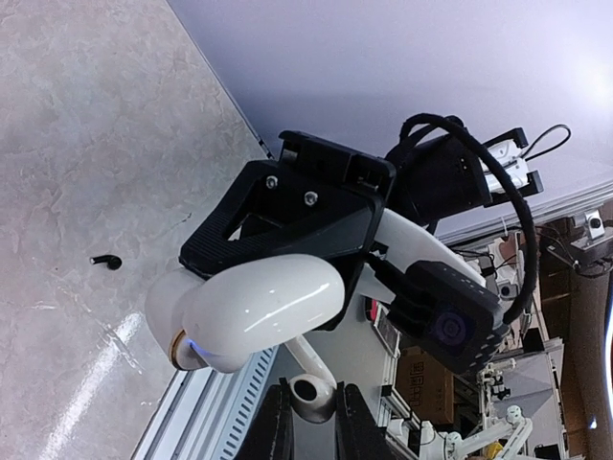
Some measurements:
- Need depth of the white earbud at (312,395) from the camera. (Unit: mm)
= 85
- Estimate depth: the spot at pixel (316,267). (Unit: mm)
= 97
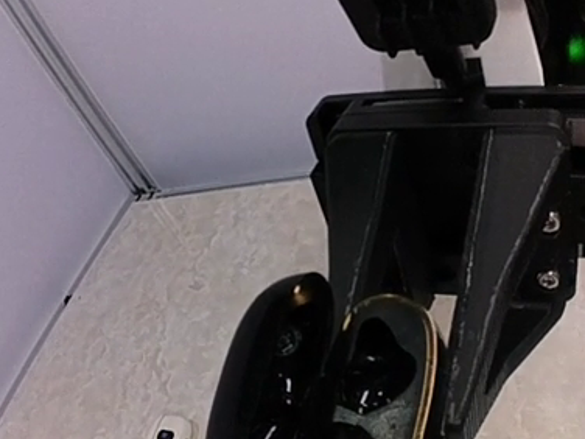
- Need depth of the spot at pixel (249,251) from the camera. (Unit: mm)
= 663
- Estimate depth: the spot at pixel (363,131). (Unit: mm)
= 155
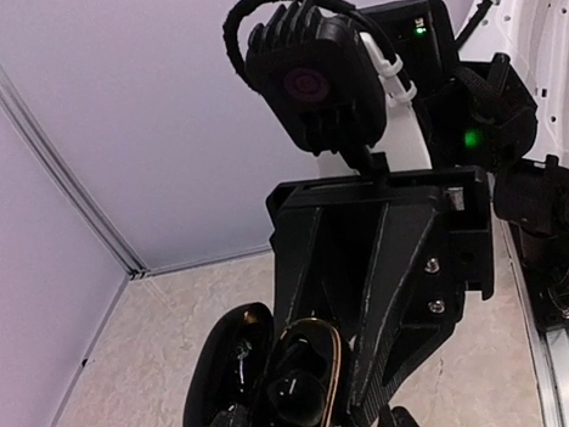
- Need depth of the black charging case at (303,409) from the camera. (Unit: mm)
= 108
- Estimate depth: the spot at pixel (179,416). (Unit: mm)
= 514
